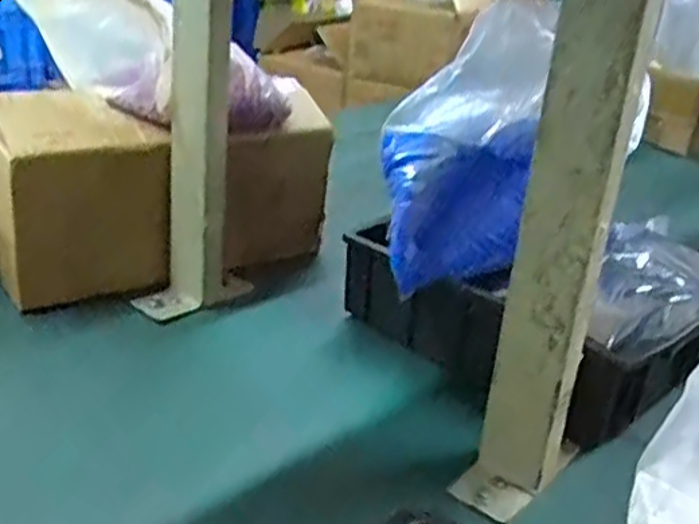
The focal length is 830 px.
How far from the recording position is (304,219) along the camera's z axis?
0.885 meters

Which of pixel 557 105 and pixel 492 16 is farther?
pixel 492 16

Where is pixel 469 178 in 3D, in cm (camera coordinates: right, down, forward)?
(9.8, -6.9, 68.2)

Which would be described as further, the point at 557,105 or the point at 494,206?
the point at 494,206

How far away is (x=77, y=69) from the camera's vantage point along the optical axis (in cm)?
79.0

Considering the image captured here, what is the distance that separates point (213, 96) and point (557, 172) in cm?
32.9

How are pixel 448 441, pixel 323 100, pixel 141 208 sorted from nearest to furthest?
pixel 448 441, pixel 141 208, pixel 323 100

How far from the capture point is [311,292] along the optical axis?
82.8cm

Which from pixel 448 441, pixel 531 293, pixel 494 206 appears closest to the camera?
pixel 531 293

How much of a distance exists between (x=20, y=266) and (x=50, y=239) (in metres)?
0.040

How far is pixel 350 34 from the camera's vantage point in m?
1.977

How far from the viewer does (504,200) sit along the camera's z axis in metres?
0.672

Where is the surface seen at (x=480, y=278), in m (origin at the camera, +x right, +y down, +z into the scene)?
(0.105, 0.014, 0.670)

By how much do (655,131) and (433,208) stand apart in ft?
3.386

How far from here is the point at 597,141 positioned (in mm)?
480

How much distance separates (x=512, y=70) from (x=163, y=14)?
0.318m

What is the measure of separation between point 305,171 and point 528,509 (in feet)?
1.427

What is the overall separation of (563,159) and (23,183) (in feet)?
1.474

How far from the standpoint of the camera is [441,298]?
696 mm

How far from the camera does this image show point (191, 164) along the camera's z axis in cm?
74.6

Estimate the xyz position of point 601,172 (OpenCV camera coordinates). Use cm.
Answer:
(14.5, -5.2, 48.2)

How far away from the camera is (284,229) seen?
86.9 cm
